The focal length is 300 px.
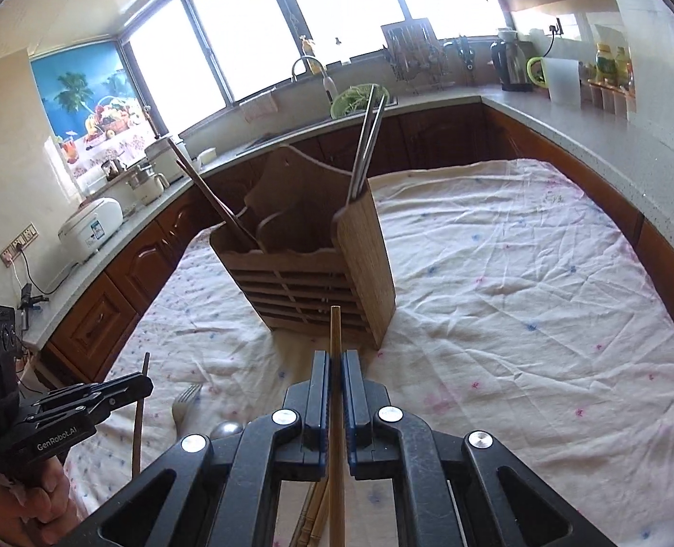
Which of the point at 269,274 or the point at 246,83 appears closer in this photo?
the point at 269,274

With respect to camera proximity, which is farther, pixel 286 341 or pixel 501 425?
pixel 286 341

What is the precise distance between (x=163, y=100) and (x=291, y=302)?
243.8cm

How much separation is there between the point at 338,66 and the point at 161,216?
4.087 ft

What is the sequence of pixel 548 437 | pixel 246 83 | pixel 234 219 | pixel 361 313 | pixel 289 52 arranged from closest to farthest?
pixel 548 437, pixel 361 313, pixel 234 219, pixel 289 52, pixel 246 83

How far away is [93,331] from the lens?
77.8 centimetres

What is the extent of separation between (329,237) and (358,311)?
2.88 inches

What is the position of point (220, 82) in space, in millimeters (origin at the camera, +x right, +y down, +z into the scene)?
(-815, -1363, 1645)

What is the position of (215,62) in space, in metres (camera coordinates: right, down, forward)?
(-0.847, -1.500, 1.549)

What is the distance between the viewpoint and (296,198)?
26.6 centimetres

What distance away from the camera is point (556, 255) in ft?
0.893

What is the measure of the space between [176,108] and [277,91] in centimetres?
95.6

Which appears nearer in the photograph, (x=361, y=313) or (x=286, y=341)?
(x=361, y=313)

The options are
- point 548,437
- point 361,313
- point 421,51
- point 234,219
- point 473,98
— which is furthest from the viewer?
point 421,51

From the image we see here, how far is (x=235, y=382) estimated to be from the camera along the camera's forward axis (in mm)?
291

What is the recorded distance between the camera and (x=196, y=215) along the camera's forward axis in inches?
54.71

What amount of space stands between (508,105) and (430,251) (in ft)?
2.329

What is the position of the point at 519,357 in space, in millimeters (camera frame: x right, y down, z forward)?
(155, 70, 208)

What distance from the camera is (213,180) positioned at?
53.64 inches

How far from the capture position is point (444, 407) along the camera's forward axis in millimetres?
204

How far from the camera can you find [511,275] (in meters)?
0.279

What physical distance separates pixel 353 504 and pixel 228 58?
2302 mm

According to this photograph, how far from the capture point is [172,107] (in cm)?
179.0
